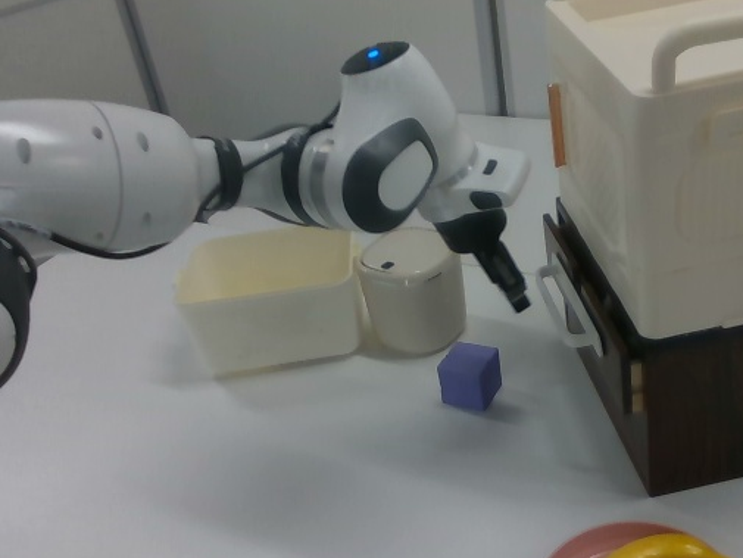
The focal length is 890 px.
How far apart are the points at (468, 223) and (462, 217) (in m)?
0.009
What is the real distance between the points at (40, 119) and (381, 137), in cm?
29.5
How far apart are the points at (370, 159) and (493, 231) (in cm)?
19.8
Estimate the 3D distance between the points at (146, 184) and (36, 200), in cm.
7.3
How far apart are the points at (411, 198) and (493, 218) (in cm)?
14.2
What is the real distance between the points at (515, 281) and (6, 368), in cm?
53.1
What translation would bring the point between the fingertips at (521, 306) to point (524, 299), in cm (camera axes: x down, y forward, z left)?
-0.8, -2.2, -0.2
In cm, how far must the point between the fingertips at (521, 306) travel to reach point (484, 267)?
9.6
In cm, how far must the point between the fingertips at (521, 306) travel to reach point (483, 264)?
10.1
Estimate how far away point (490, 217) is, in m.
0.935
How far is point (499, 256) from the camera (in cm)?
96.1
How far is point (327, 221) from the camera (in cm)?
83.7
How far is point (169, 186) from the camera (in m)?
0.641
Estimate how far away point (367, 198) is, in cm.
79.5
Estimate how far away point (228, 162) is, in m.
0.814
